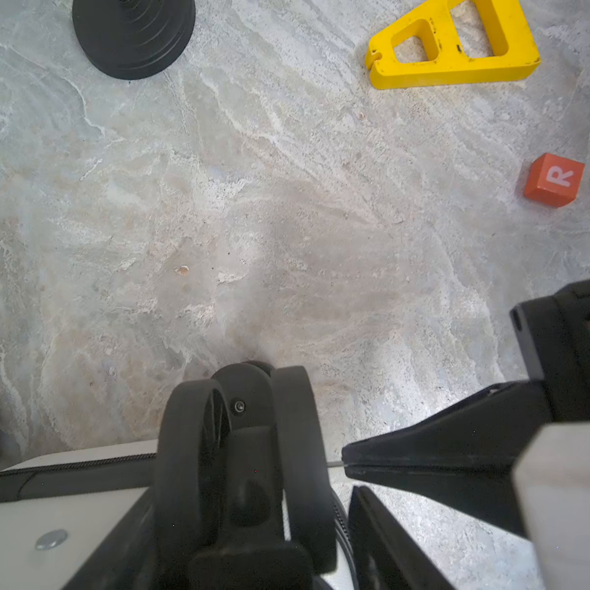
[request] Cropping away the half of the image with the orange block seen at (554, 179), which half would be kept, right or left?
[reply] left
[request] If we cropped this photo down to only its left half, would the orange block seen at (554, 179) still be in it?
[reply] no
